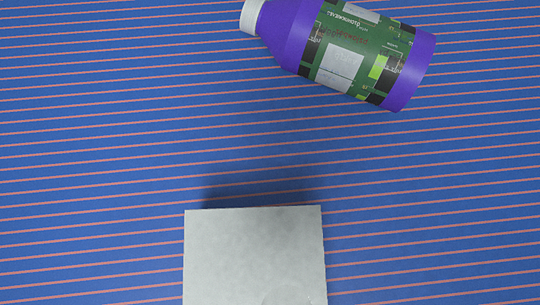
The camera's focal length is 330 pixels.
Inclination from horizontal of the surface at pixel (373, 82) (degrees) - 60°
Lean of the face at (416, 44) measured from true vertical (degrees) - 86°
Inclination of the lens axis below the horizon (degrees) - 76°
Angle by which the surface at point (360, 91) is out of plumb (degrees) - 5°
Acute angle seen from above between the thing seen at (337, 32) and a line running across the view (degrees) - 23°
